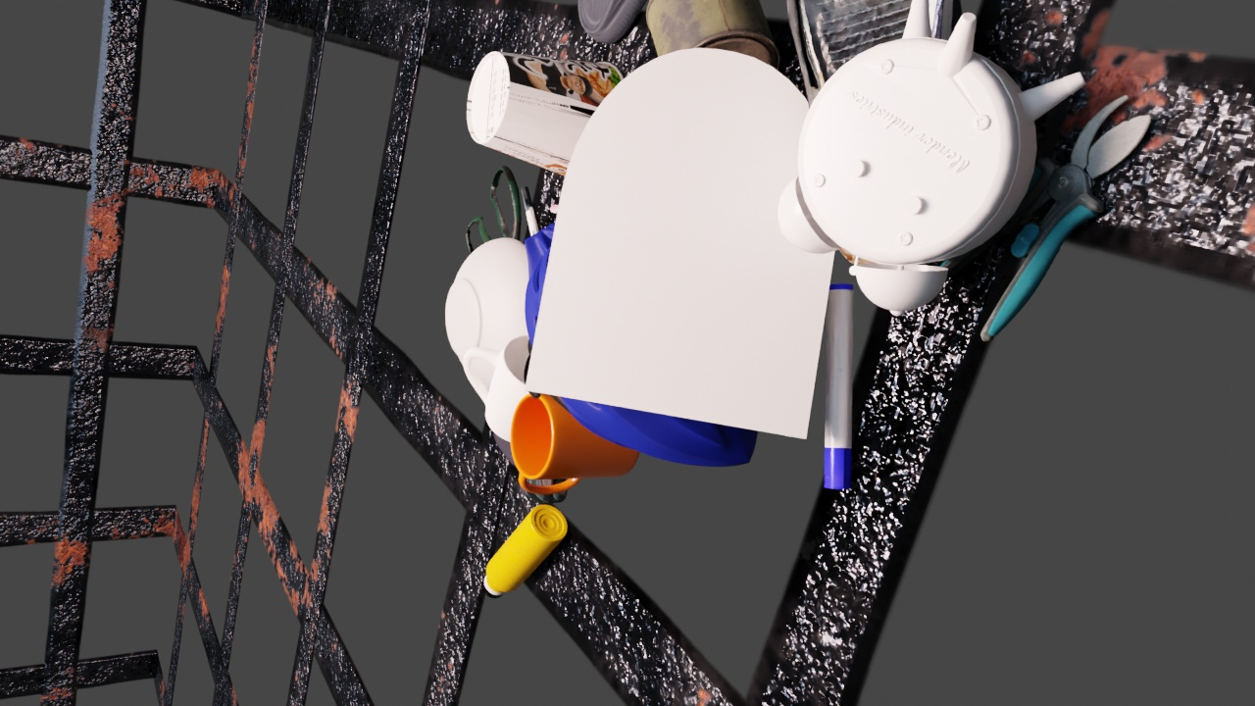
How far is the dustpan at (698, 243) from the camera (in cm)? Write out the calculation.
Opposite edges: (728, 51), (664, 415)
Physical span ≈ 26.4 cm
Apparent span = √((728 - 664)² + (415 - 51)²) = 370 px
Focal length ≈ 900 px
Depth = focal length × physical span / apparent span = 900 × 26.4 / 370 = 64.2 cm
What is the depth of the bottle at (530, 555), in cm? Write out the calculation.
Opposite edges: (560, 510), (489, 594)
Physical span ≈ 11.6 cm
Apparent span = √((560 - 489)² + (594 - 510)²) = 110 px
Depth = focal length × physical span / apparent span = 900 × 11.6 / 110 = 94.9 cm
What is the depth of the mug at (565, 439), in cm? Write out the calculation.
Opposite edges: (511, 454), (639, 454)
Physical span ≈ 11.9 cm
Apparent span = 639 - 511 = 128 px
Depth = focal length × physical span / apparent span = 900 × 11.9 / 128 = 83.7 cm
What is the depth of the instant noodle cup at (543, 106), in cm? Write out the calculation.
Opposite edges: (473, 73), (591, 117)
Physical span ≈ 12.3 cm
Apparent span = √((591 - 473)² + (117 - 73)²) = 126 px
Depth = focal length × physical span / apparent span = 900 × 12.3 / 126 = 87.9 cm
